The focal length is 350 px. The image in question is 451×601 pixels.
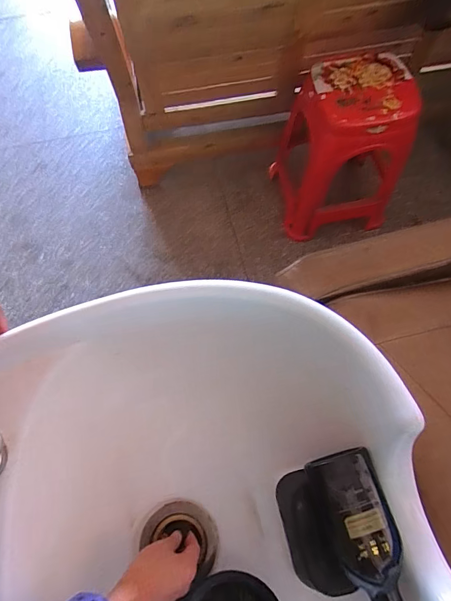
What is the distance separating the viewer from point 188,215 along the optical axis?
1.346m

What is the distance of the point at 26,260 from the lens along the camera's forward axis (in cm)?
129.7

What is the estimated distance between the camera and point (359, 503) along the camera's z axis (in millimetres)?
377

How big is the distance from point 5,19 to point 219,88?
1521 millimetres

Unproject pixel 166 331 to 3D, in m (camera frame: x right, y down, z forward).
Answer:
(-0.073, 0.038, 0.435)

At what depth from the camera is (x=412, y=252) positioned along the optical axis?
1.719 feet

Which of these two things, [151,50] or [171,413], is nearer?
[171,413]

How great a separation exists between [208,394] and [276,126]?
1146mm

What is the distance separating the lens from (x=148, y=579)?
0.391 metres

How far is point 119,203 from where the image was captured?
1.395 m

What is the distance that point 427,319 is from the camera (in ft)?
1.691

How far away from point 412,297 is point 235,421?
1.052 ft

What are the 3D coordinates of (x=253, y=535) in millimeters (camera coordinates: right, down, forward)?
(39, 329, 491)

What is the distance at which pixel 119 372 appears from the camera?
0.449 m

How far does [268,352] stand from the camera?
442mm

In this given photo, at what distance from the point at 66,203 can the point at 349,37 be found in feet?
3.738

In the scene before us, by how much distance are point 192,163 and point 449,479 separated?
124.7 centimetres

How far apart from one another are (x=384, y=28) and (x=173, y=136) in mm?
727

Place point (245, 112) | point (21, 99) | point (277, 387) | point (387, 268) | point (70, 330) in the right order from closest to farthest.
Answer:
point (70, 330), point (277, 387), point (387, 268), point (245, 112), point (21, 99)

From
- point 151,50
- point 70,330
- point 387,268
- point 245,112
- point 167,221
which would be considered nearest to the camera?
point 70,330

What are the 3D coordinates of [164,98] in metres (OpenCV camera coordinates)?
(-0.195, -0.644, 1.115)

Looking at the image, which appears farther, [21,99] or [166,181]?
[21,99]

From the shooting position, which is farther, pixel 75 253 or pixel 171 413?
pixel 75 253
